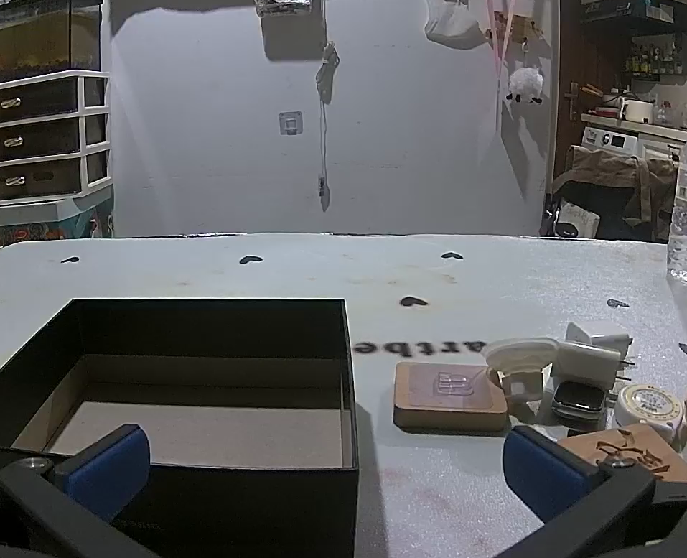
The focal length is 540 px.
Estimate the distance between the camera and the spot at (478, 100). 1207mm.
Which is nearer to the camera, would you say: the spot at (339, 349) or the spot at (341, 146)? The spot at (339, 349).
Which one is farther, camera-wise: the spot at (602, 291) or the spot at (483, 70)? The spot at (483, 70).
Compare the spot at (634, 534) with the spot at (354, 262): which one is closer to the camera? The spot at (634, 534).
